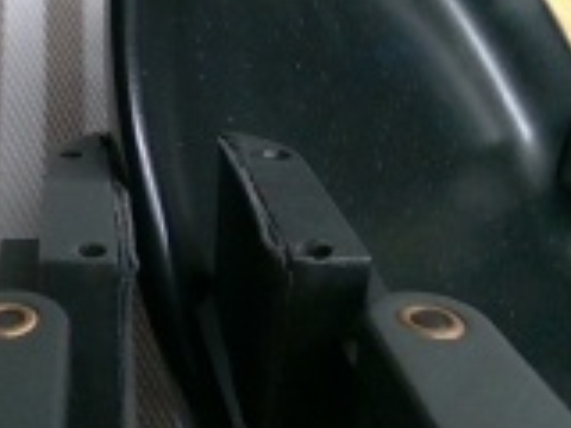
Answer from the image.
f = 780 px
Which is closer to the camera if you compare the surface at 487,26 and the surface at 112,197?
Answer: The surface at 112,197.
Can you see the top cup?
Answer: No.
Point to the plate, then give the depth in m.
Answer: 362,65, 0.211 m
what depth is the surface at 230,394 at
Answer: 0.090 m.
